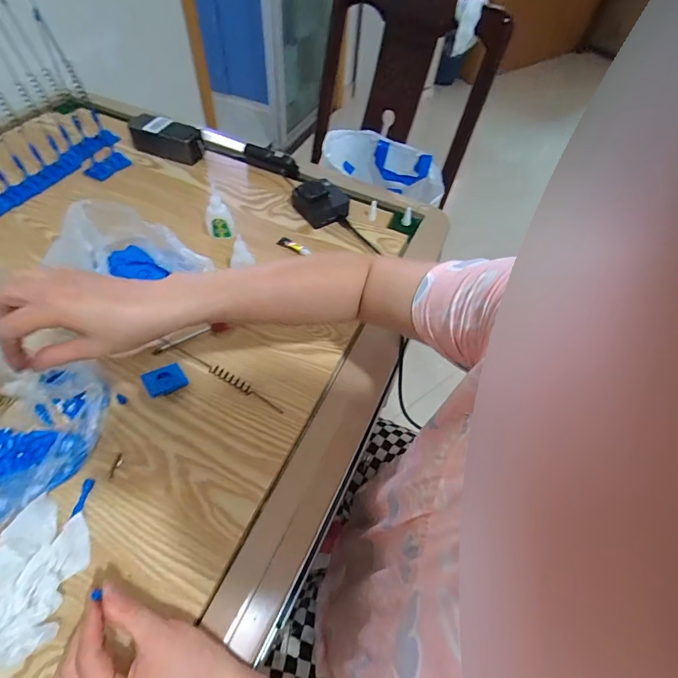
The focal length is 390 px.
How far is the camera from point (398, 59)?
1029 millimetres

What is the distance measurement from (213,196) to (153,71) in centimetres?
100.2

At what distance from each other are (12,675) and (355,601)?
0.31 m

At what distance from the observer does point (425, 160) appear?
2.996ft

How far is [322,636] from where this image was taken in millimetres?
488

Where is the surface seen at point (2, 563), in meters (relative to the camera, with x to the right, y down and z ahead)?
(-0.289, 0.192, 0.338)

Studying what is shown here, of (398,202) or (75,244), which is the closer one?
(75,244)

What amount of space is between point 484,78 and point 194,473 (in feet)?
3.38

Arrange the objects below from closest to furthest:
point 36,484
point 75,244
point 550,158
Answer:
point 36,484 < point 75,244 < point 550,158

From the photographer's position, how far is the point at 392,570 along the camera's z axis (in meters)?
0.38

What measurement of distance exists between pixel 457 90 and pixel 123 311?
124.4 cm

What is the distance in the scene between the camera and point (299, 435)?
44.7cm

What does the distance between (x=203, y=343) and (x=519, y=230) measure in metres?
1.03

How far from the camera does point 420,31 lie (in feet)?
2.91

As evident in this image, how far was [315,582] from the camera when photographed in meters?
0.57

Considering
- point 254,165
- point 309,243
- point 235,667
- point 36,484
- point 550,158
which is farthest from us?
point 550,158

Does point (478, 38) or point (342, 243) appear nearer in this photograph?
point (342, 243)

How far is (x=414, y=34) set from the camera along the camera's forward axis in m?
0.92

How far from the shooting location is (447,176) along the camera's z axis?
1.12 meters

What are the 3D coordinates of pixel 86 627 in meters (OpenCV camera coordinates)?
(-0.174, 0.198, 0.275)

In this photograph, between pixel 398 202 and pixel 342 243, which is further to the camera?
pixel 398 202

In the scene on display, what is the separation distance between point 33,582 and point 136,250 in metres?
0.41

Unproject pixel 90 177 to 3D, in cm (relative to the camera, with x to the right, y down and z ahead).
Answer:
(-44.1, -28.7, 68.0)
